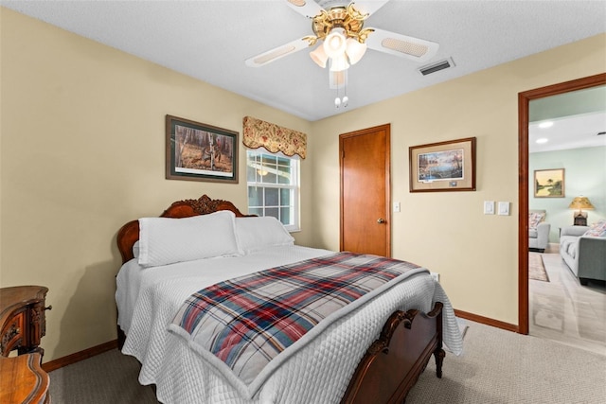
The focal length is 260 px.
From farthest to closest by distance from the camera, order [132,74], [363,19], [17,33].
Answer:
[132,74] > [17,33] > [363,19]

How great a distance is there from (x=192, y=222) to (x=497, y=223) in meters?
2.83

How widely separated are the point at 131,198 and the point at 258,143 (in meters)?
1.55

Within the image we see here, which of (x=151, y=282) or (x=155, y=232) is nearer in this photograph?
(x=151, y=282)

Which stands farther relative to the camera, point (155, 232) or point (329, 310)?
point (155, 232)

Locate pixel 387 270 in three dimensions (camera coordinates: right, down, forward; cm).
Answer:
(55, 45, 172)

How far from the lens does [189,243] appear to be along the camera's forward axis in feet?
6.86

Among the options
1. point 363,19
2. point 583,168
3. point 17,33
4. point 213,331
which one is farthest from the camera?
point 583,168

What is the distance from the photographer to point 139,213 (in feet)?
7.75

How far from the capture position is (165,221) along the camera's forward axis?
2146mm

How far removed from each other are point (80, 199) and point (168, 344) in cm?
148

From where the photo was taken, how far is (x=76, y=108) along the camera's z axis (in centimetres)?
203

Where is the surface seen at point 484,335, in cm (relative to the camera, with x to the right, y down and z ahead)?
(163, 120, 237)

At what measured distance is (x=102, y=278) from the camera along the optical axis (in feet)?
7.10

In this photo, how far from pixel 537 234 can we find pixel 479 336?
500 centimetres

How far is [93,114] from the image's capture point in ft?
6.93

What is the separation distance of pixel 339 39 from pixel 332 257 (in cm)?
153

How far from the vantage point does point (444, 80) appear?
2.84 meters

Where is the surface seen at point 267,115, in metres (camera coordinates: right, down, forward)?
(-0.47, -1.15, 3.50)

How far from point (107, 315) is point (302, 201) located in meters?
2.63

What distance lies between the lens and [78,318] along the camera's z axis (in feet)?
6.70

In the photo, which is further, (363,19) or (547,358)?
(547,358)

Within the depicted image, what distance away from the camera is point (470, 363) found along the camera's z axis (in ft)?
6.41
